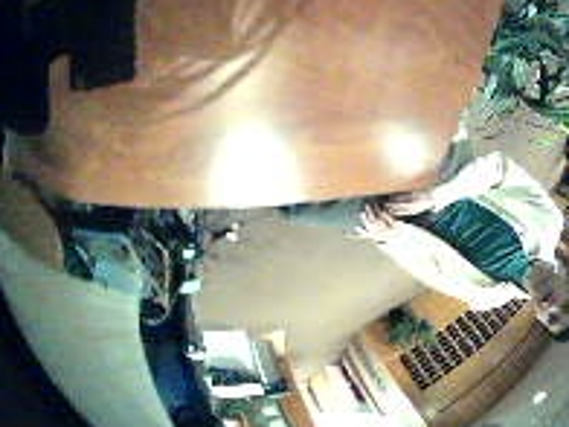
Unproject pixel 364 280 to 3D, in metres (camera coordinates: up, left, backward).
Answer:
(-0.813, -0.861, -2.486)

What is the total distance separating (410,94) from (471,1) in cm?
13.5

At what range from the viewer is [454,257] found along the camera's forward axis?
568mm

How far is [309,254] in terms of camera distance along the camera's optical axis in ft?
5.895

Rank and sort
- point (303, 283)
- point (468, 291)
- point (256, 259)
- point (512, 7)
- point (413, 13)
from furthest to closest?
1. point (303, 283)
2. point (256, 259)
3. point (468, 291)
4. point (512, 7)
5. point (413, 13)

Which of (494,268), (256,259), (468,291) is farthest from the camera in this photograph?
(256,259)

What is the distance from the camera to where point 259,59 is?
5.60 inches

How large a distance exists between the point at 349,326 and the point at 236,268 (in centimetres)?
301.2

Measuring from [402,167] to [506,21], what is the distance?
0.477m

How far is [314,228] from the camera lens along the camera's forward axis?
1579 millimetres

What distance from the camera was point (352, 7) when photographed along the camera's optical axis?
113 mm

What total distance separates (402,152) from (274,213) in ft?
3.887

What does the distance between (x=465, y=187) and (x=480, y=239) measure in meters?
0.188

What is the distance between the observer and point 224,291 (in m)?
1.992

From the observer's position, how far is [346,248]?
73.85 inches

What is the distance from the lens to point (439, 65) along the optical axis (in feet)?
0.493

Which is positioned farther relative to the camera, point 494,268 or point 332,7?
point 494,268

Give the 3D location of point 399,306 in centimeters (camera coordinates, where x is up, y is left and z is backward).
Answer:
(-199.7, -207.2, -400.1)

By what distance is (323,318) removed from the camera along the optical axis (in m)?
3.049

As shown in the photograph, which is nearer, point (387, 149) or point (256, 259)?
point (387, 149)

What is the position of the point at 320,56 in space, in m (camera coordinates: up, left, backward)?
(0.123, -0.021, -0.143)

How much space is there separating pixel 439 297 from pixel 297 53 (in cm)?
516.9
